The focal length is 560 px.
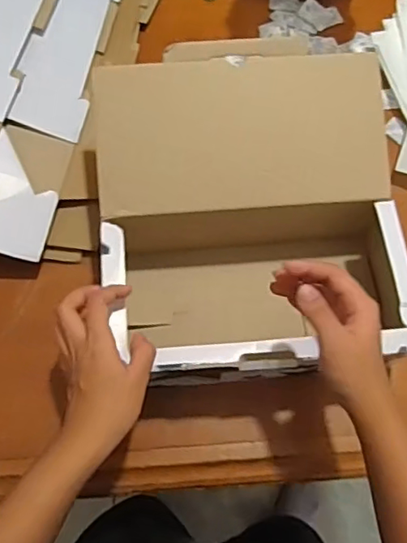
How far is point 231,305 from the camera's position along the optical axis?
2.029ft

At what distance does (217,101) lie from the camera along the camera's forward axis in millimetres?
546

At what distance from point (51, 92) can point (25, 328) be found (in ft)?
0.865

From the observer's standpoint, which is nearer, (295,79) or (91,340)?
(91,340)

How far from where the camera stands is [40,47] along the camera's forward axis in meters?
0.633

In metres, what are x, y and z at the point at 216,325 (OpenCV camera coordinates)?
(0.014, 0.057, 0.601)

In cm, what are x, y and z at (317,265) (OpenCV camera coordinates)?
(9.1, -0.5, 44.7)

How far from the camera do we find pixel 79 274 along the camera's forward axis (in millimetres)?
621

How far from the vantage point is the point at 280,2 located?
74.5cm

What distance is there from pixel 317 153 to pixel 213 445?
0.304m

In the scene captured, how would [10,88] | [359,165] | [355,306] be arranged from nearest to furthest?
[355,306], [359,165], [10,88]

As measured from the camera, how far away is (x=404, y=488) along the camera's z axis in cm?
39.2

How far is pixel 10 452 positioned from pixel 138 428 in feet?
0.419

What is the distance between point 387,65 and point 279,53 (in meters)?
0.222

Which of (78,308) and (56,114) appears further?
(56,114)

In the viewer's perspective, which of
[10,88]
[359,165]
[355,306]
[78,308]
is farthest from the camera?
[10,88]

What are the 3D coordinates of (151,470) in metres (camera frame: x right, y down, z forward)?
(-0.051, 0.192, 0.560)

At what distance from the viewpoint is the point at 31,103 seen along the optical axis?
0.613 metres

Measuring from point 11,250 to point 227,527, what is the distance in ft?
3.046

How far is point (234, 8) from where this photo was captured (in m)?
0.751

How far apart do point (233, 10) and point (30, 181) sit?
37.7 cm

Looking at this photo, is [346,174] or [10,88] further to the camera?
[10,88]

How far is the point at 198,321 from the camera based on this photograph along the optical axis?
0.602m
